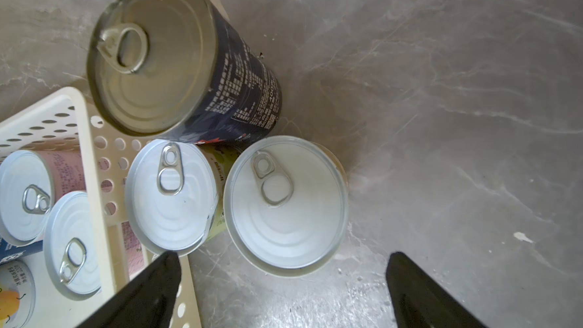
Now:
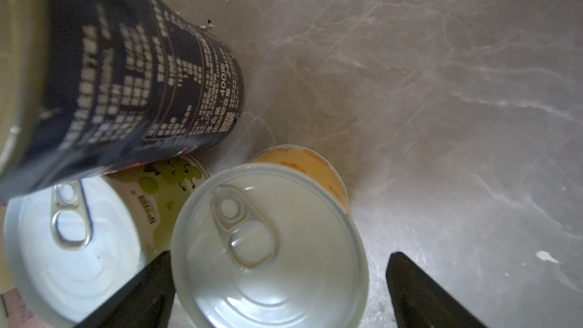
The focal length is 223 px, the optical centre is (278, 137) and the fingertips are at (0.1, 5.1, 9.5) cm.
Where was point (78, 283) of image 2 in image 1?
[169, 219]
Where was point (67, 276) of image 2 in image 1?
[162, 215]
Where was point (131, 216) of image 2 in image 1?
[211, 173]
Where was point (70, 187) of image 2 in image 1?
[172, 153]
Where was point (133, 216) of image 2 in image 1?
[213, 173]
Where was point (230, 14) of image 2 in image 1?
[275, 49]
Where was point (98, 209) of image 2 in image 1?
[189, 168]
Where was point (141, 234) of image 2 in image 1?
[215, 186]
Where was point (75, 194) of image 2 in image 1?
[175, 158]
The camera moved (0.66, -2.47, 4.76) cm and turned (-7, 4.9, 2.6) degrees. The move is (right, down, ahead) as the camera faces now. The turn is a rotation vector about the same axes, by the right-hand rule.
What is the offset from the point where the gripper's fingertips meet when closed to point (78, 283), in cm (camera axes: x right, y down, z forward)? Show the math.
In image 1: (169, 219)
Lens distortion: small
Corrected for the turn = (169, 219) rotated by (7, -4.9, -2.6) degrees = (152, 197)
Disparity in y = 197 - 283 = -86 px
Pixels from centre = 197 - 137 = 60 px
Depth = (focal length * move down - pixels from centre * move ahead) / disparity = (223 * (-2.47) - 60 * 4.76) / (-86) = (-550.81 - 285.6) / (-86) = -836.41 / (-86) = 9.7 cm
Right of the camera ~ -8.8 cm
Down from the camera ~ 6.0 cm
Offset = (right, down, depth) - fingertips = (-8.8, 6.0, 9.7) - (0.1, 5.1, 9.5) = (-8.9, 0.9, 0.2) cm
Between the fingers? no
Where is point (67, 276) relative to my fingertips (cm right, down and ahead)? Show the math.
In image 1: (162, 215)
Lens distortion: small
Corrected for the turn = (162, 215) rotated by (7, -4.9, -2.6) degrees = (145, 194)
Disparity in y = 194 - 276 = -82 px
Pixels from centre = 194 - 137 = 57 px
Depth = (focal length * move down - pixels from centre * move ahead) / disparity = (223 * (-2.47) - 57 * 4.76) / (-82) = (-550.81 - 271.32) / (-82) = -822.13 / (-82) = 10.0 cm
Right of the camera ~ -9.6 cm
Down from the camera ~ 5.9 cm
Offset = (right, down, depth) - fingertips = (-9.6, 5.9, 10.0) - (0.1, 5.1, 9.5) = (-9.7, 0.8, 0.5) cm
Between the fingers? no
